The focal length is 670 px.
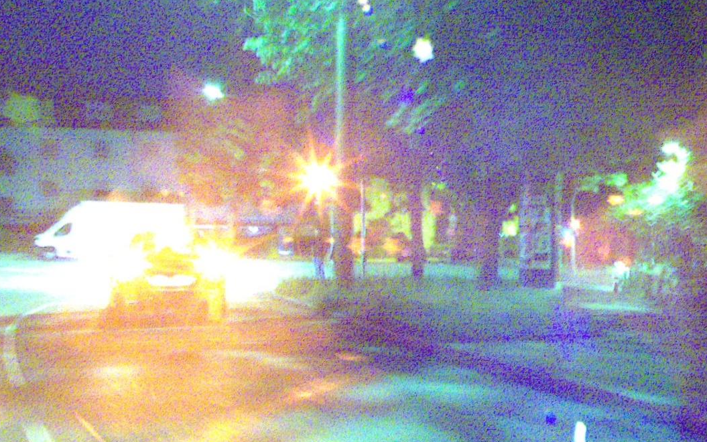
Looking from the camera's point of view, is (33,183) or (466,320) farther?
(33,183)

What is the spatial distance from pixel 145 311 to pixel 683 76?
339 inches

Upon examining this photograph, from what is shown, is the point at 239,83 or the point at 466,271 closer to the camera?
the point at 239,83

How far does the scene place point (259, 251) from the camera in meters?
42.9

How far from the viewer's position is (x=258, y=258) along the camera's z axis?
42906 mm

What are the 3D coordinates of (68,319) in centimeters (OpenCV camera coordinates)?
(-527, 179, 1355)

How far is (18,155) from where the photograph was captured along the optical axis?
48.6 meters

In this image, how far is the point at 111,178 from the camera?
4933 centimetres

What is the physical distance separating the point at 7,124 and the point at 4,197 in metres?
5.44

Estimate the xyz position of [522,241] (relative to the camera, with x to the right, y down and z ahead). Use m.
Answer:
(14.93, 1.74, 57.44)

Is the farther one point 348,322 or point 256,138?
point 256,138

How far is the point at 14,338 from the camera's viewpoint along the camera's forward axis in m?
10.5

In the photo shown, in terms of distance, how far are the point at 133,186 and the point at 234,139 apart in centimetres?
1644

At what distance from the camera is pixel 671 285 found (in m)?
17.7

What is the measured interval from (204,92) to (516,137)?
90.9ft

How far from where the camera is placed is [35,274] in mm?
32225

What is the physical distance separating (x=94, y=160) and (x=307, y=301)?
1517 inches

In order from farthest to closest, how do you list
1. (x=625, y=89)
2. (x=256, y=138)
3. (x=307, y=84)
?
(x=256, y=138) → (x=307, y=84) → (x=625, y=89)

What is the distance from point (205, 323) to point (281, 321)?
214 centimetres

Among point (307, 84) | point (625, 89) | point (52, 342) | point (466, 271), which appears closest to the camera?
point (625, 89)

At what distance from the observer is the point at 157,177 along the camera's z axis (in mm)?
49680

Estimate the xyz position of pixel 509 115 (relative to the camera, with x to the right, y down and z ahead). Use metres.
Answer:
(3.00, -1.97, 12.50)

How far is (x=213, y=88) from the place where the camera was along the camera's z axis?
37.8m
